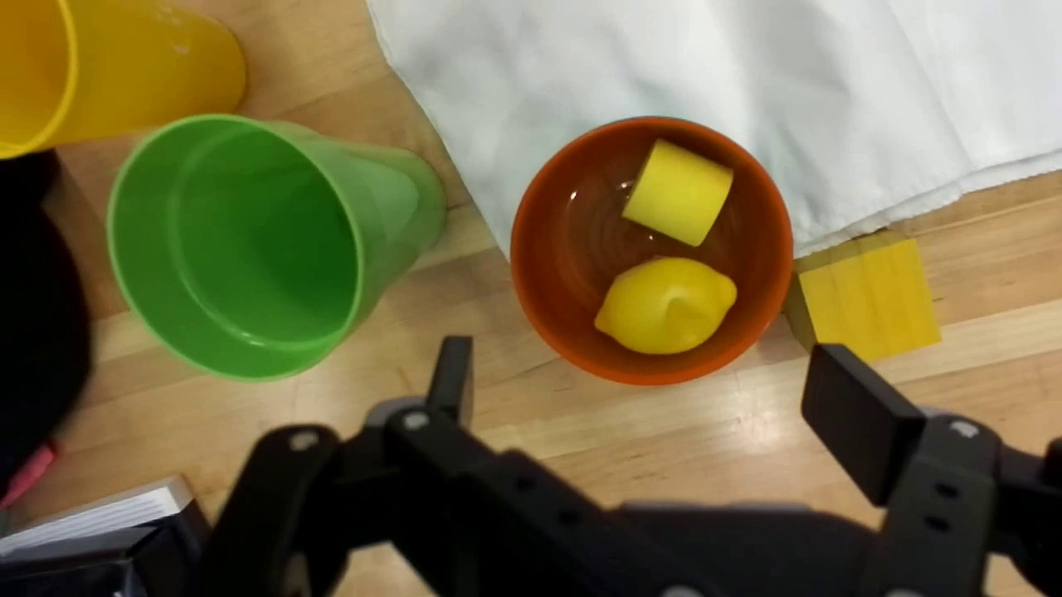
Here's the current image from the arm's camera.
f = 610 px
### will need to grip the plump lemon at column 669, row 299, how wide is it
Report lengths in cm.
I'd say 5 centimetres.

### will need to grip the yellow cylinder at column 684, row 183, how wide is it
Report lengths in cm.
I'd say 4 centimetres.

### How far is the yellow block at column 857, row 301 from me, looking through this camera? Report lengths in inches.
That's 11 inches.

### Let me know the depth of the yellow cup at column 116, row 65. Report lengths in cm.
23 centimetres, roughly.

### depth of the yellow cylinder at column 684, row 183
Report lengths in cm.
The yellow cylinder at column 684, row 183 sits about 25 centimetres away.

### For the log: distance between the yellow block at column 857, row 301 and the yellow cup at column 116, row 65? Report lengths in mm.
It's about 320 millimetres.

